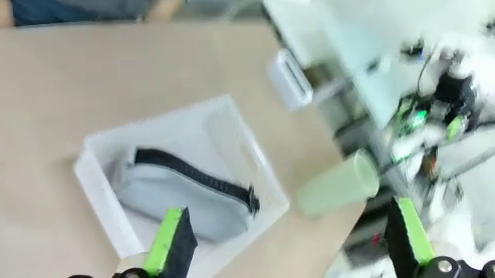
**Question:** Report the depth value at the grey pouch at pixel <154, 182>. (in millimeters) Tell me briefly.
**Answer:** Estimated at 436 mm.

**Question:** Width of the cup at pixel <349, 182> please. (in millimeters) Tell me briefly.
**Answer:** 79 mm wide.

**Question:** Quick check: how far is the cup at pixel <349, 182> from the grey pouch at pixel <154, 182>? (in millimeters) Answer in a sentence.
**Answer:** I'd say 368 mm.

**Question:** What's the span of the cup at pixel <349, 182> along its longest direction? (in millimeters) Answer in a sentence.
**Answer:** I'd guess 174 mm.

